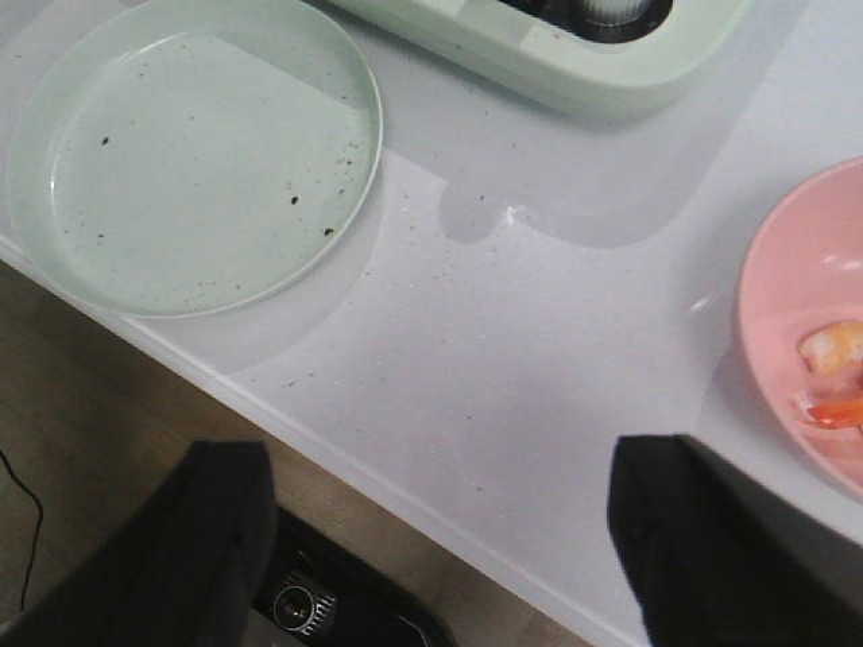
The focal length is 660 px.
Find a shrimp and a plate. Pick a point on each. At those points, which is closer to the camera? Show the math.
Shrimp: pixel (831, 347), depth ≈ 26.5 cm
Plate: pixel (196, 151), depth ≈ 34.0 cm
Depths: 26.5 < 34.0
Answer: shrimp
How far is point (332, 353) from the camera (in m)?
0.30
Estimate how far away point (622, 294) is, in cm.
29.8
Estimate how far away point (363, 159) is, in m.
0.33
